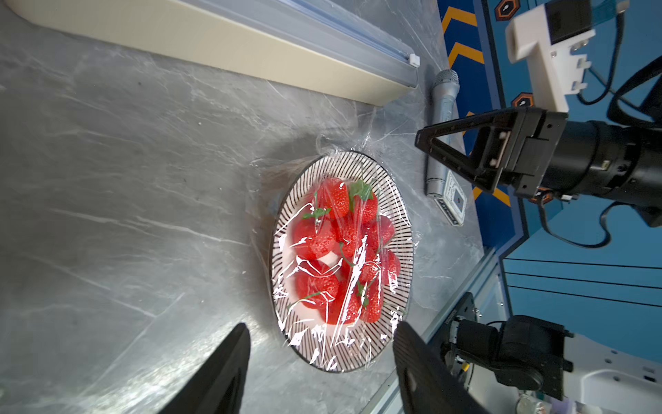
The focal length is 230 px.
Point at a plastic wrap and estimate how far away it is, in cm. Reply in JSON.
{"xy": [332, 229], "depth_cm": 21.5}
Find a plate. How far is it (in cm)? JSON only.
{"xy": [339, 348], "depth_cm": 21.5}
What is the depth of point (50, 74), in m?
0.139
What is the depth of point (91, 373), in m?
0.138
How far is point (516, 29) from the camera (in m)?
0.196
